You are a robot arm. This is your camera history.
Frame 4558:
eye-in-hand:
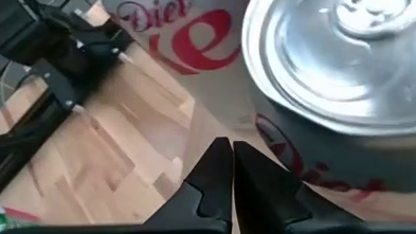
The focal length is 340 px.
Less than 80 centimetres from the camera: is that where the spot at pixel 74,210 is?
yes
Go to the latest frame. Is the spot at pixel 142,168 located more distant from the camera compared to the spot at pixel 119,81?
no
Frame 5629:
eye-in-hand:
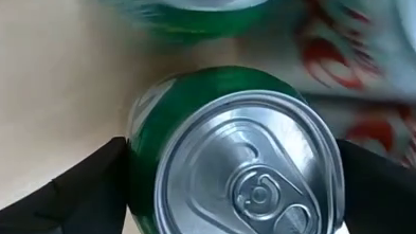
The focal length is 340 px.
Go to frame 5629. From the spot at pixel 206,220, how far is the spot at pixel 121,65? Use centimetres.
13.0 centimetres
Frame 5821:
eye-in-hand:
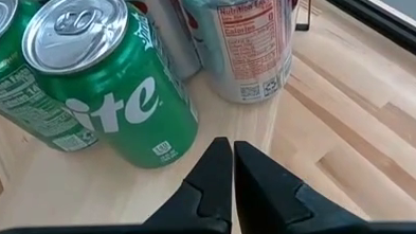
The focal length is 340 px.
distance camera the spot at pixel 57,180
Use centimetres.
26.5 centimetres
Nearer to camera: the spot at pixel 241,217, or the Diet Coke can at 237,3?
the spot at pixel 241,217
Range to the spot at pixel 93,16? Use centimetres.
15.5 centimetres
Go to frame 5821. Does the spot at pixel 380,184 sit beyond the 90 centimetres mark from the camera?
no
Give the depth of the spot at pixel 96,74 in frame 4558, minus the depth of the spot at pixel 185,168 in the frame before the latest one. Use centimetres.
45.2 centimetres
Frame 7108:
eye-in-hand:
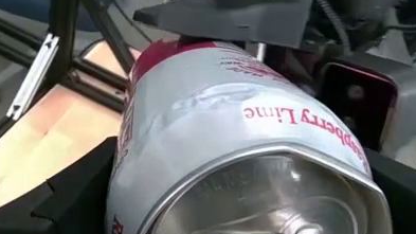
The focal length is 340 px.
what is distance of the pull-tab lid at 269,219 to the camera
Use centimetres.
7.9 centimetres
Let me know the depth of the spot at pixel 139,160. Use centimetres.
7.7 centimetres
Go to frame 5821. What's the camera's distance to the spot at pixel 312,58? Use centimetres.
43.7 centimetres
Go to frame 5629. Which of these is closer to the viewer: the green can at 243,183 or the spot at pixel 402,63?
the green can at 243,183
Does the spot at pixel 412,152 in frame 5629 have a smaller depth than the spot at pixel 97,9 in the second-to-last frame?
yes
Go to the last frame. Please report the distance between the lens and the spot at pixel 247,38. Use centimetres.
14.3 centimetres
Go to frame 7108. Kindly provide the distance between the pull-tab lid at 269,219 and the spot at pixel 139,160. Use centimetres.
3.2 centimetres
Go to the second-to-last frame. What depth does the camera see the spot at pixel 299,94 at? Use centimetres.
41.8 centimetres
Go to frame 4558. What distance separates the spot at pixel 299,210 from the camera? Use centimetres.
6.4 centimetres
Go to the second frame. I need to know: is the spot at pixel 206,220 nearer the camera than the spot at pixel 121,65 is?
yes
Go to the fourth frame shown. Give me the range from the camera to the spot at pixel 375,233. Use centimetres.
8.1 centimetres
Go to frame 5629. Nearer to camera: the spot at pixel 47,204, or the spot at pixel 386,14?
the spot at pixel 47,204
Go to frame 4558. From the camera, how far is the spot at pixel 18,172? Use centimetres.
54.2 centimetres
